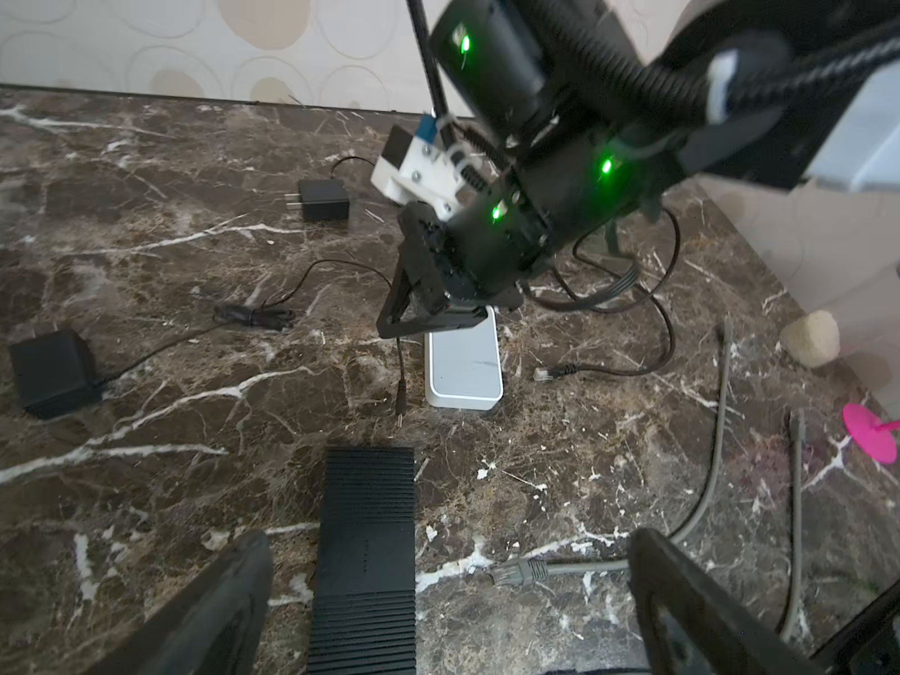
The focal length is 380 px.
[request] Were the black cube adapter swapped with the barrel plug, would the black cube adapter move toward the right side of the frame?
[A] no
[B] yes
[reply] B
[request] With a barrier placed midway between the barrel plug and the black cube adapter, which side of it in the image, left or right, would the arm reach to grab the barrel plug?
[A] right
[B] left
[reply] A
